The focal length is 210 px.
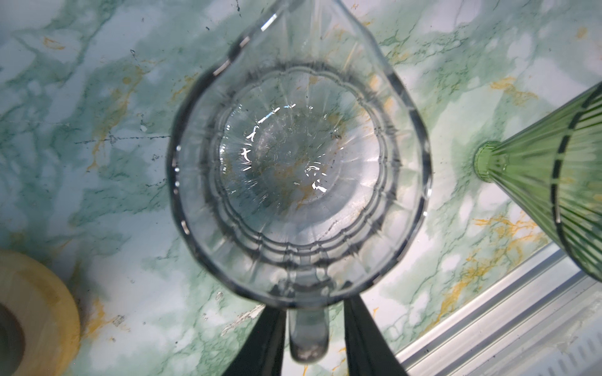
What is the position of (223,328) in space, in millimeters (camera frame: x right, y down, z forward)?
(-71, 114, 165)

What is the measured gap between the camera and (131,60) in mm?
138

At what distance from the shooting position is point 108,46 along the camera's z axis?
0.445 ft

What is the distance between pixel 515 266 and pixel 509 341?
0.068 meters

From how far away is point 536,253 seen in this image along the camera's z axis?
183mm

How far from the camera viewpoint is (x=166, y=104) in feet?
0.468

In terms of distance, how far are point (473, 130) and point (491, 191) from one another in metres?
0.051

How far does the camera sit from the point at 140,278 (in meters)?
0.155

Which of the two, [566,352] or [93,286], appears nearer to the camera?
[93,286]

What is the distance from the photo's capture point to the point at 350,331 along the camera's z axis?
0.077 m

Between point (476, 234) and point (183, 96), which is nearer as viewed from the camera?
point (183, 96)

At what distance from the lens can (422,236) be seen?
0.171 m

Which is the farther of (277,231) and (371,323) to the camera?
(277,231)

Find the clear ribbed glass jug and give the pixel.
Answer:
(300, 183)

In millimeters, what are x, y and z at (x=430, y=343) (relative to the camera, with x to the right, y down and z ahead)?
(102, 139, 184)

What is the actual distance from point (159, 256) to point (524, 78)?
0.304 meters

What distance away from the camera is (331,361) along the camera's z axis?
17.7 cm

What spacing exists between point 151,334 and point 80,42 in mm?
196
